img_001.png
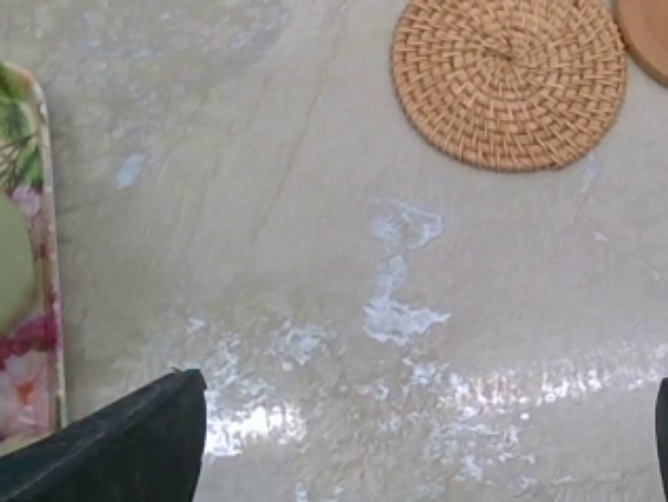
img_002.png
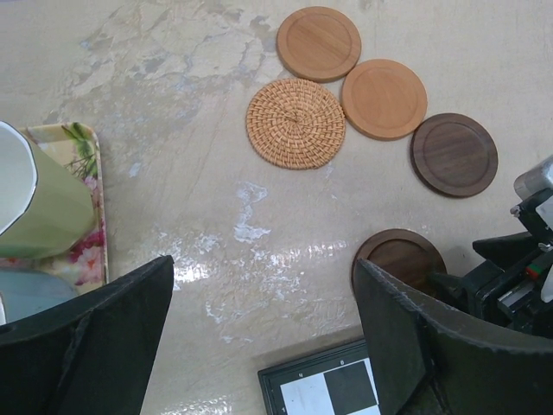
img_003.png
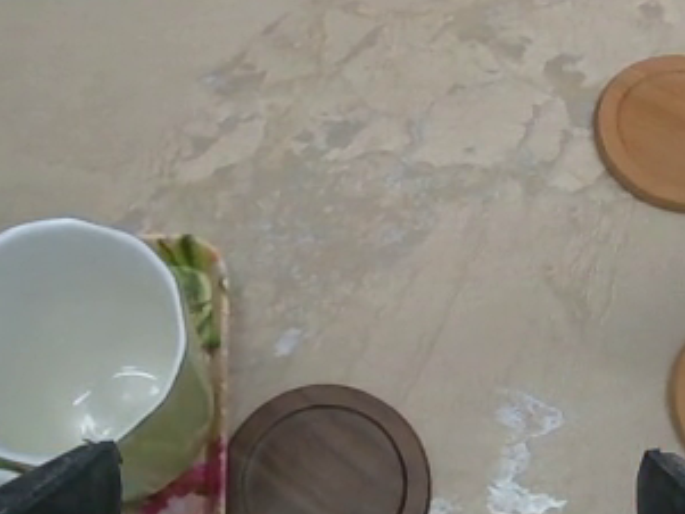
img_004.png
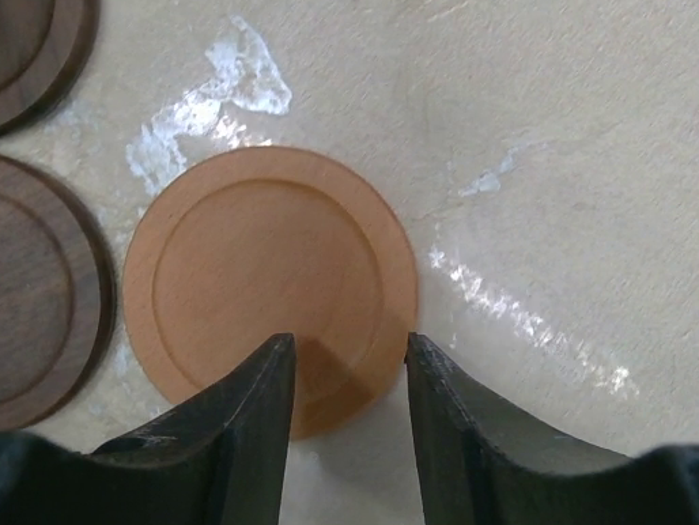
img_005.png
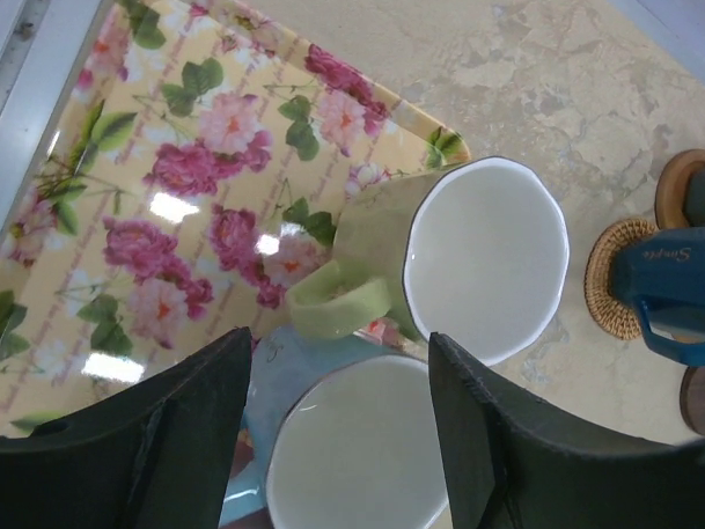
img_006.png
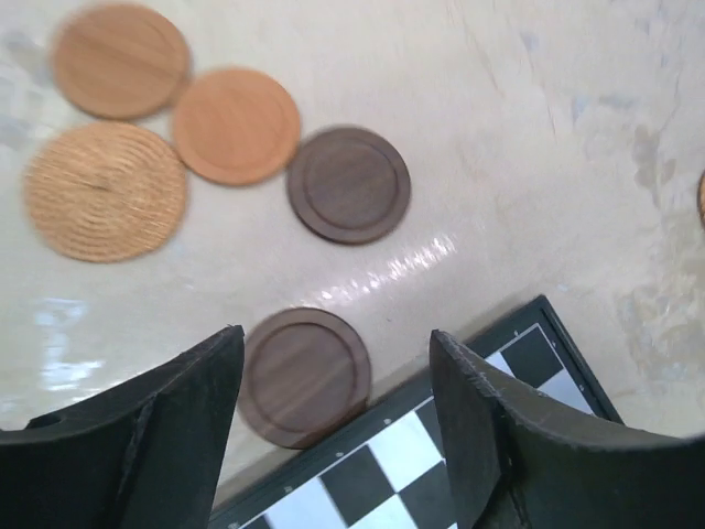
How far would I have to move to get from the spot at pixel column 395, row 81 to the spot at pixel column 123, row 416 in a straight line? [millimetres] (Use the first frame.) 249 millimetres or so.
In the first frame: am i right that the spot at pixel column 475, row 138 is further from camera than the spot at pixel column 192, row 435 Yes.
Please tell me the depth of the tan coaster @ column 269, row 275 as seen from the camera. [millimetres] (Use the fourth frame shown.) I'd say 162 millimetres.
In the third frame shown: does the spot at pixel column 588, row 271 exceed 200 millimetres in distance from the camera Yes.
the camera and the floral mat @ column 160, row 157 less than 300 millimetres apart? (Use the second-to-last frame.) Yes.
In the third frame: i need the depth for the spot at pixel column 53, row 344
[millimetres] 340 millimetres, roughly.
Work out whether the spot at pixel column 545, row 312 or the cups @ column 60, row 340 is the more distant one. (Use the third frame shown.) The spot at pixel column 545, row 312, by depth.
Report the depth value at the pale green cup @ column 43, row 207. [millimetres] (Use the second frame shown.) It's about 209 millimetres away.
